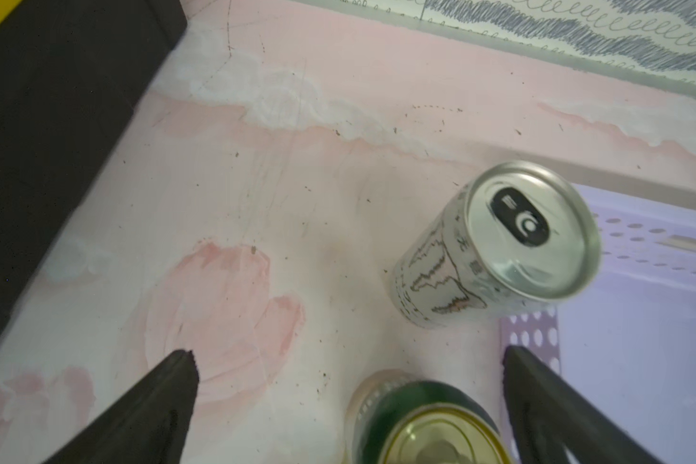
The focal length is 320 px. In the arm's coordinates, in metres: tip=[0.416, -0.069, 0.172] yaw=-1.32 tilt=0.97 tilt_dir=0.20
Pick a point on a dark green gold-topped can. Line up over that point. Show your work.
Dark green gold-topped can: pixel (429, 431)
Spot straight below the gripper: (331, 369)
Offset right in the picture ≈ 0.034 m
Offset up in the picture ≈ -0.021 m
Picture right, in the arm's axes = (cos(yaw), sin(yaw)) = (cos(-1.32), sin(-1.32)) = (0.248, -0.969)
Picture up, in the arm's axes = (-sin(yaw), cos(yaw)) = (0.969, 0.248)
Move = offset right × picture right + offset up × picture up = 0.034 × (0.248, -0.969) + (-0.021) × (0.969, 0.248) = (-0.012, -0.038) m
Target = tip + move = (0.416, -0.069) + (-0.012, -0.038) = (0.404, -0.107) m
Length of the move = √((-0.012)² + (-0.038)²) = 0.040 m
Lined up already (within 0.02 m)? 0.040 ≥ 0.02, so no
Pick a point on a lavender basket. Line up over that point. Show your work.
Lavender basket: pixel (688, 353)
Spot straight below the gripper: (331, 369)
Offset right in the picture ≈ 0.277 m
Offset up in the picture ≈ 0.010 m
Picture right, in the arm's axes = (cos(yaw), sin(yaw)) = (cos(-1.32), sin(-1.32)) = (0.248, -0.969)
Picture up, in the arm's axes = (-sin(yaw), cos(yaw)) = (0.969, 0.248)
Move = offset right × picture right + offset up × picture up = 0.277 × (0.248, -0.969) + 0.010 × (0.969, 0.248) = (0.078, -0.266) m
Target = tip + move = (0.416, -0.069) + (0.078, -0.266) = (0.494, -0.335) m
Length of the move = √(0.078² + (-0.266)²) = 0.277 m
Lined up already (within 0.02 m)? 0.277 ≥ 0.02, so no
